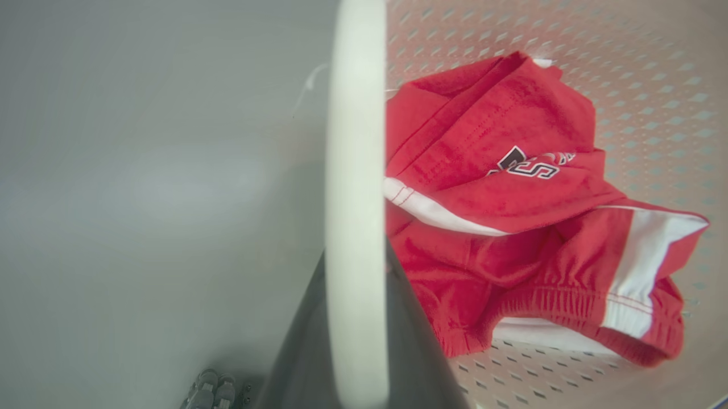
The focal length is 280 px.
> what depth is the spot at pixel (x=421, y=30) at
16.4cm.
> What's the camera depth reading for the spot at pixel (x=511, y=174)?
16.7cm.
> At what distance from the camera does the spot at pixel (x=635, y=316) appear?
13.3cm.
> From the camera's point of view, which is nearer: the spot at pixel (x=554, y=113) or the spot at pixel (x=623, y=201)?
The spot at pixel (x=623, y=201).
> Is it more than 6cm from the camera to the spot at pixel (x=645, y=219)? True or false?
True.
